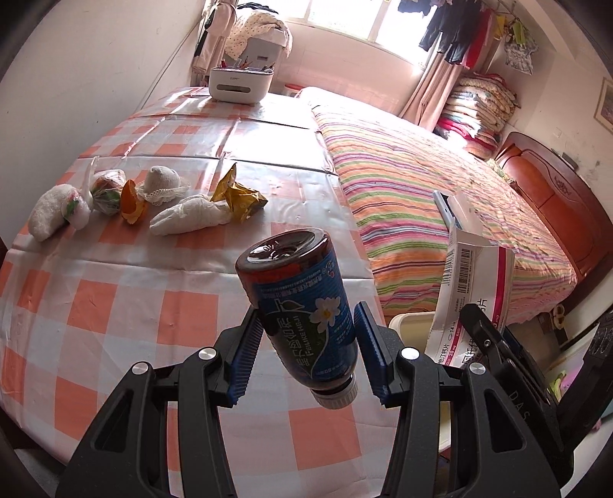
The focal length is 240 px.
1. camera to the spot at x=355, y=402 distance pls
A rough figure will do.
Roughly 7 in
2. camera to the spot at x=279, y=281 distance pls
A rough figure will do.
Roughly 4 in
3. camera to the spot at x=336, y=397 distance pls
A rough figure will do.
Roughly 4 in
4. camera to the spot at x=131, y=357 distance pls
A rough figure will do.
Roughly 6 in
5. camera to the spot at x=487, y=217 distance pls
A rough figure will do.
Roughly 23 in
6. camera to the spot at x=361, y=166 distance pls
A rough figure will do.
Roughly 20 in
